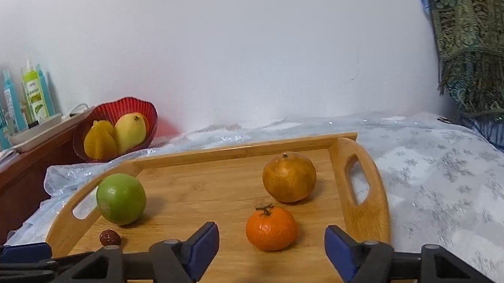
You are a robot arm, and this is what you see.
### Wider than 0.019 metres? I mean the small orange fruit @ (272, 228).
yes

